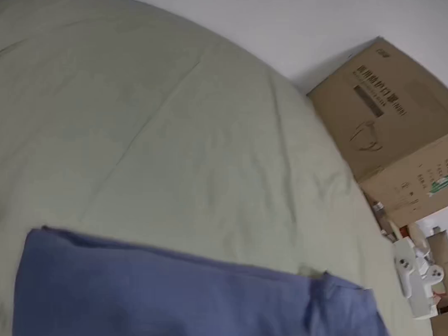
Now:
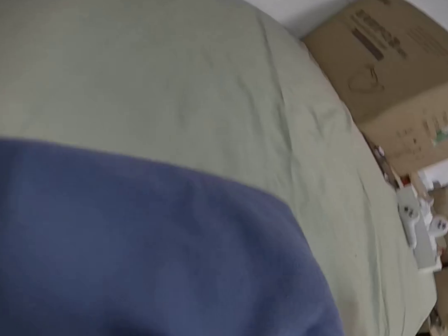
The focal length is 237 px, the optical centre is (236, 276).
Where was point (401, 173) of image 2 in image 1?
[400, 224]
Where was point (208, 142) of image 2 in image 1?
[230, 223]
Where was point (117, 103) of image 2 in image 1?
[159, 187]
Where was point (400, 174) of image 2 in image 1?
[399, 226]
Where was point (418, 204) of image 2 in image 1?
[414, 255]
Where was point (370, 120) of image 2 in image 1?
[370, 177]
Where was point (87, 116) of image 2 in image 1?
[137, 197]
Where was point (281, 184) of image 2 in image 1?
[286, 256]
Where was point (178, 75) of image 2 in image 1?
[205, 157]
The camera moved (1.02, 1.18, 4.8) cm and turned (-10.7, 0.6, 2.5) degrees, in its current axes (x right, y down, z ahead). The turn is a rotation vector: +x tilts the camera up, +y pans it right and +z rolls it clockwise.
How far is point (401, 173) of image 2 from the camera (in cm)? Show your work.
In image 1: (400, 224)
Lens distortion: too large to triangulate
Depth by eye ≈ 82.6 cm
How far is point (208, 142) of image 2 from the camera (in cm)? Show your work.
In image 1: (230, 223)
Lens distortion: too large to triangulate
Depth by eye ≈ 16.2 cm
